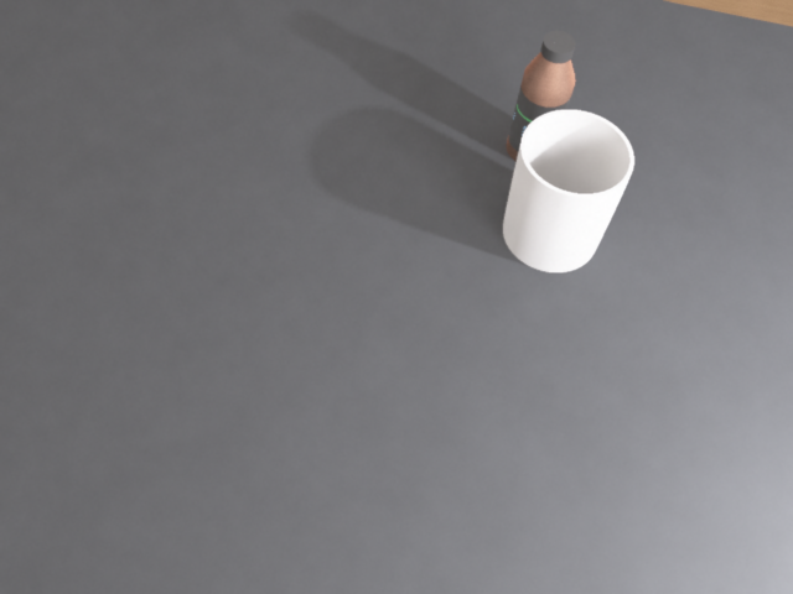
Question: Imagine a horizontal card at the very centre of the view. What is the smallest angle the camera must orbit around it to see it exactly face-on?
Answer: approx. 33 deg

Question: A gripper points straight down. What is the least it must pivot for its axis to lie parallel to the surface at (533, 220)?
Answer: approx. 2 deg

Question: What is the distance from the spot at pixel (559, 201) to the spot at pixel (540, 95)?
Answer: approx. 13.4 centimeters

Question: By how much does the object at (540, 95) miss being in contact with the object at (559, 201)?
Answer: approx. 3.4 centimeters

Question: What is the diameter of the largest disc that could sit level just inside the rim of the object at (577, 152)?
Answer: approx. 9.5 centimeters

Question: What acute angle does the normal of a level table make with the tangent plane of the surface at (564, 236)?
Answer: approx. 2 deg

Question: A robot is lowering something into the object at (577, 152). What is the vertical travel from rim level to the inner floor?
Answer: approx. 11.7 centimeters

